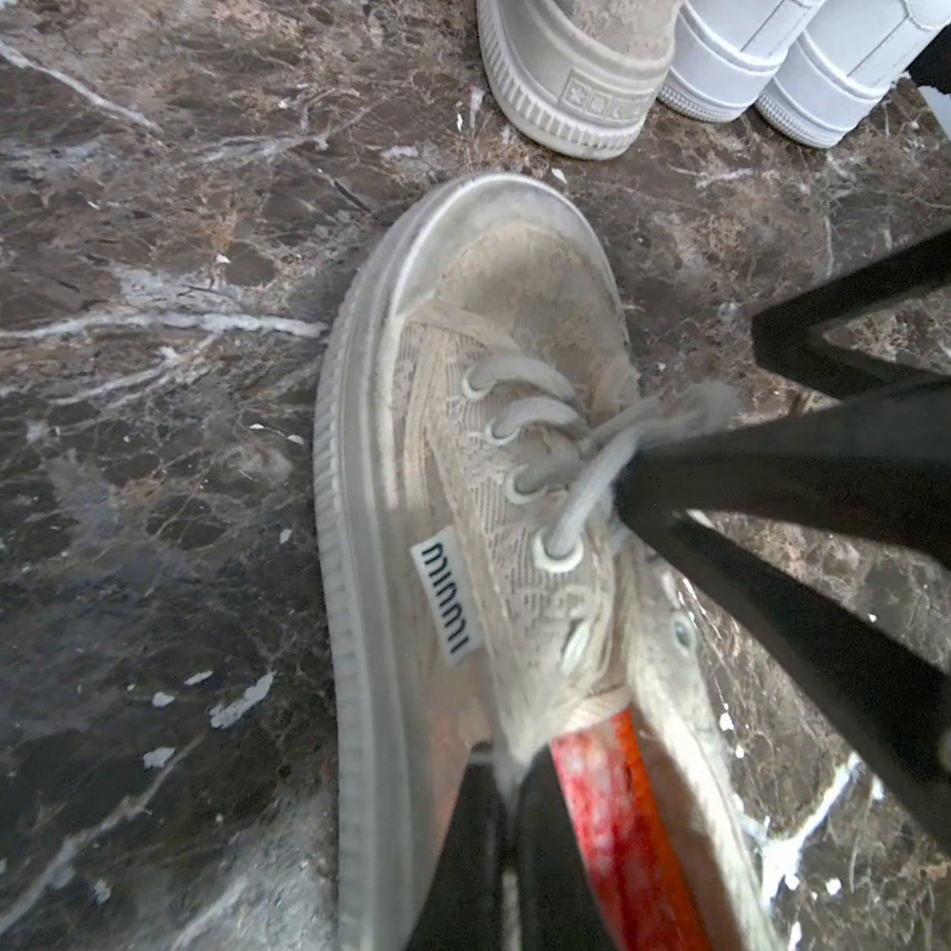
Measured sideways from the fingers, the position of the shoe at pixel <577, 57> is 3.2 cm right.
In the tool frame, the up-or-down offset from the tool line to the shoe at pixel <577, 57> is 12.6 cm up.
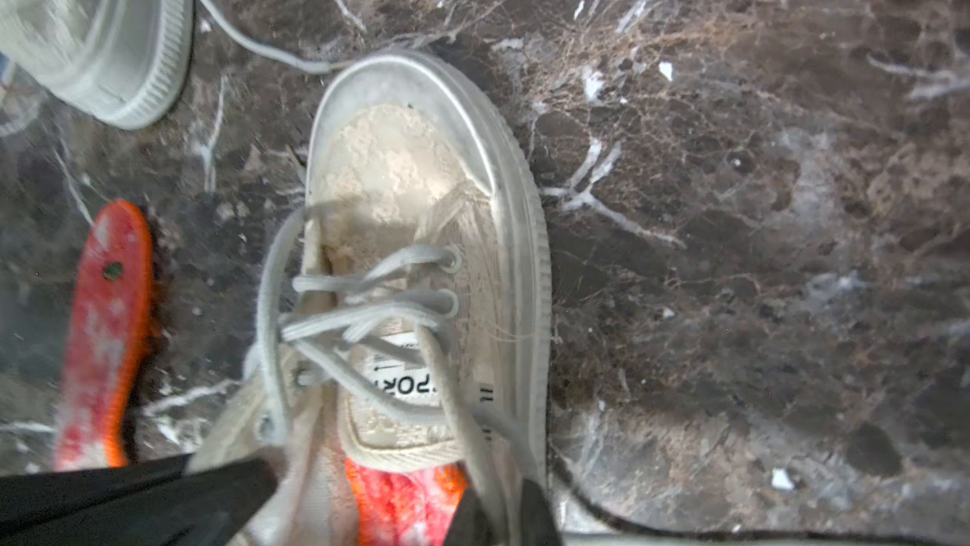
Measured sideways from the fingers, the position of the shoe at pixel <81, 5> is 22.7 cm left.
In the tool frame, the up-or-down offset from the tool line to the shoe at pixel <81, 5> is 12.3 cm up.
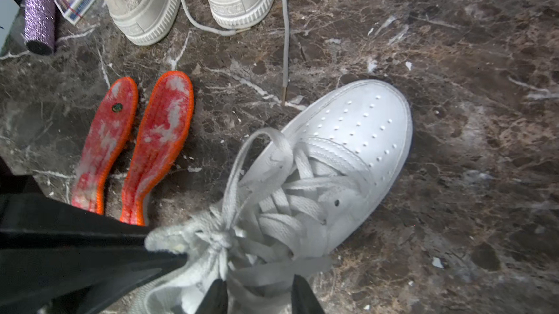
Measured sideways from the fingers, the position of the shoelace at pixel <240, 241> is 0.8 cm left.
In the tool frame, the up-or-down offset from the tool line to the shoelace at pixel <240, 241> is 0.6 cm up.
